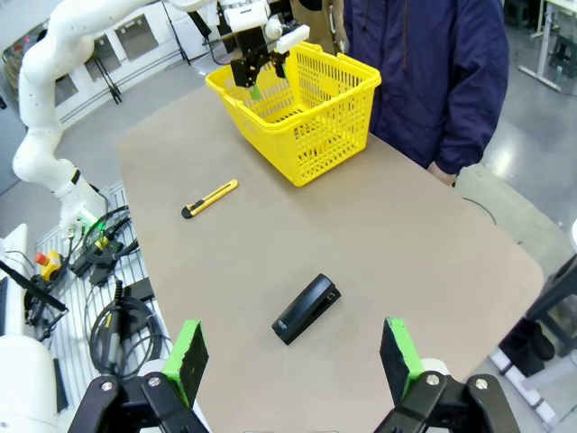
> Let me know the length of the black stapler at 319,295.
4.5 in
